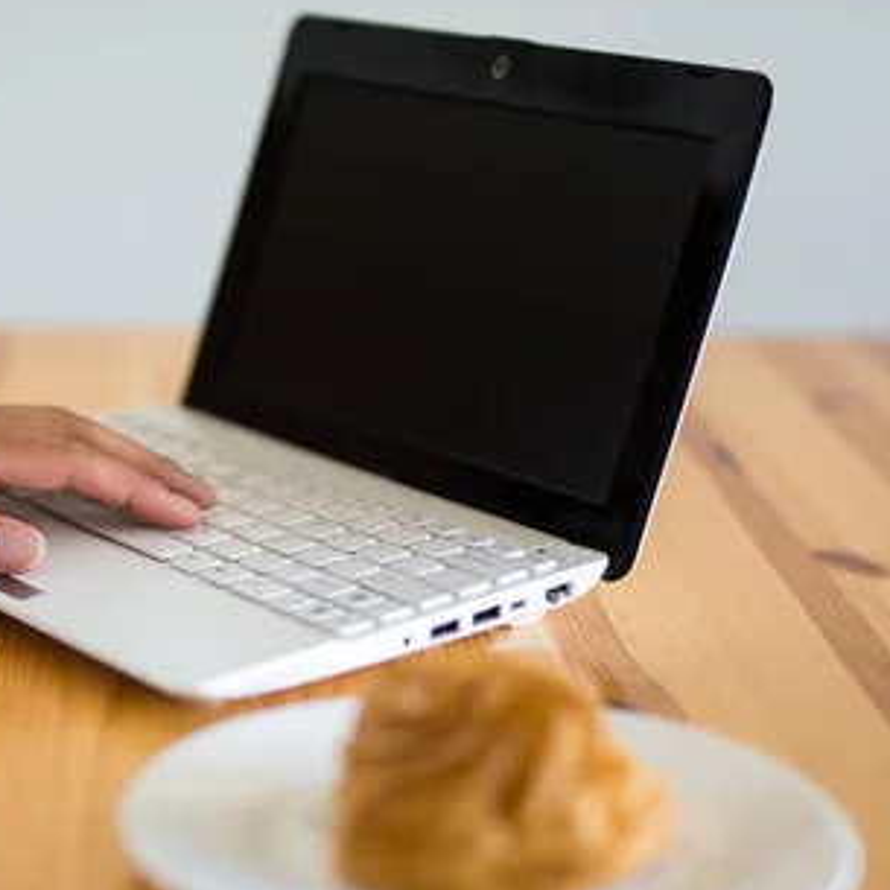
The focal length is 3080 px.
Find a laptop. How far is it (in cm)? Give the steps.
Location: (418, 363)
Endpoints: (138, 678), (681, 65)
Apparent size = sqrt((681 - 138)^2 + (678 - 65)^2) = 819 px
Real size ≈ 28.8 cm
Distance from the camera = focal length * real size / apparent size = 3080 * 28.8 / 819 = 108.3 cm
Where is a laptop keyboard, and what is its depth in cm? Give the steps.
Location: (316, 544)
Endpoints: (30, 497), (579, 561)
Apparent size = sqrt((579 - 30)^2 + (561 - 497)^2) = 553 px
Real size ≈ 18.1 cm
Distance from the camera = focal length * real size / apparent size = 3080 * 18.1 / 553 = 100.8 cm
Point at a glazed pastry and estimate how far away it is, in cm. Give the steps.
Location: (491, 792)
Endpoints: (339, 783), (669, 801)
Apparent size = sqrt((669 - 339)^2 + (801 - 783)^2) = 330 px
Real size ≈ 8.4 cm
Distance from the camera = focal length * real size / apparent size = 3080 * 8.4 / 330 = 78.4 cm
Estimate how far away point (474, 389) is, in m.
1.104
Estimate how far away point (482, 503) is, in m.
1.072
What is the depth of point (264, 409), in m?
1.186
